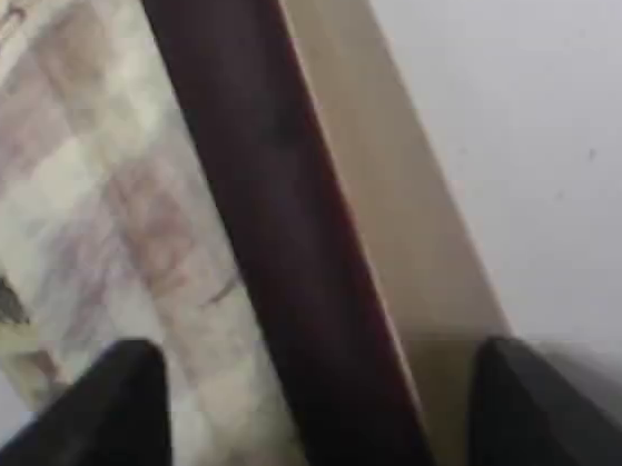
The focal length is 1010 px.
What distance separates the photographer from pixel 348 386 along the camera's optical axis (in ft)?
0.383

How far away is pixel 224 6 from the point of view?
0.114 m

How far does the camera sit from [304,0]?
124 mm

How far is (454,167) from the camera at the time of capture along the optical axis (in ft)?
0.400

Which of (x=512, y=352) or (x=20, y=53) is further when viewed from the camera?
(x=20, y=53)

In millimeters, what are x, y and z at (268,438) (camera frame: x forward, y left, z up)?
(121, 5, -24)

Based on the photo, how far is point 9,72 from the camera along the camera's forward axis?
135mm

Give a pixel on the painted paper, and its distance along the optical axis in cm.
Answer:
(59,103), 13.1 cm

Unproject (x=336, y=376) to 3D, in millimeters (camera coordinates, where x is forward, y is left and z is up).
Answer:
(117, -3, -16)

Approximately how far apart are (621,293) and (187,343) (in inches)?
2.01

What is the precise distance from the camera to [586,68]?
0.109 metres

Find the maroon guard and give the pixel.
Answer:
(248, 103)

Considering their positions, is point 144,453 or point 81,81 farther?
point 81,81

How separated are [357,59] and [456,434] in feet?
0.152

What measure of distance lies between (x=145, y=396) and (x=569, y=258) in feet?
0.159

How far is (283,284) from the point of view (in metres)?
0.117

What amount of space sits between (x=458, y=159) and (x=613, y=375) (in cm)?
3.0

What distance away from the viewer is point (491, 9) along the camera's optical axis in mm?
116
